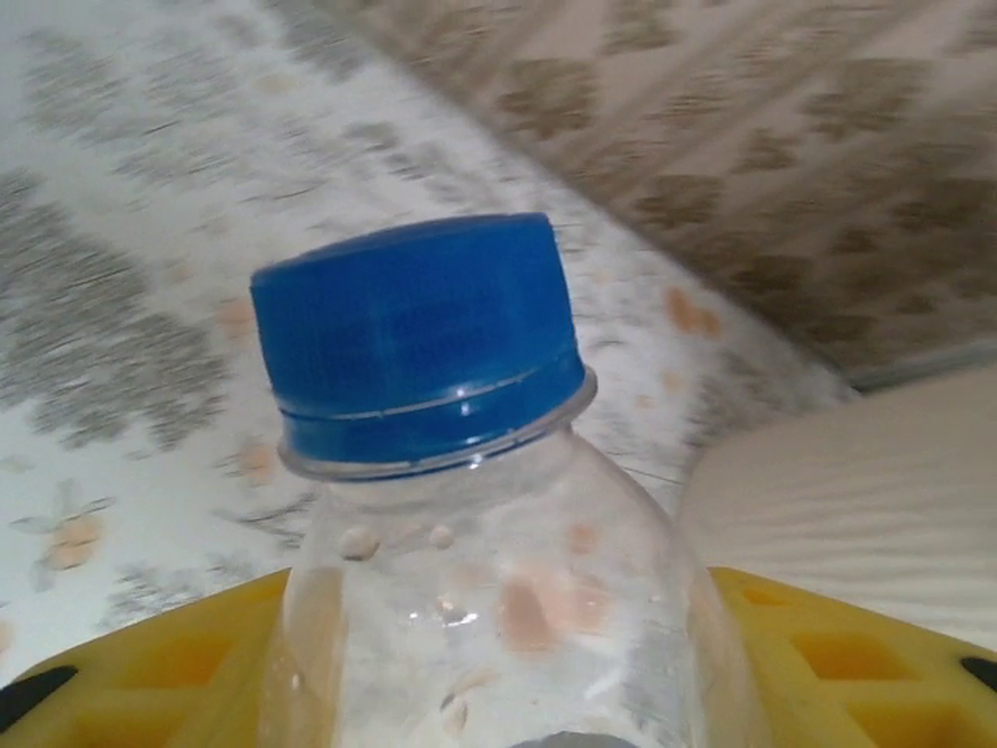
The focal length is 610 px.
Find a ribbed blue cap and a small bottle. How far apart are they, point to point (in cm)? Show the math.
Ribbed blue cap: at (416, 342), depth ≈ 6.6 cm
Small bottle: at (493, 592), depth ≈ 7.3 cm
Offset in the image plane ≈ 3.1 cm
Depth offset = 7.3 − 6.6 = 0.7 cm
Distance = √(offset in the image plane² + depth offset²) = √(3.1² + 0.7²) = 3.2 cm
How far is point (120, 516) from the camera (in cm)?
20.1
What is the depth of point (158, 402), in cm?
21.7
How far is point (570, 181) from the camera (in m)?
0.43
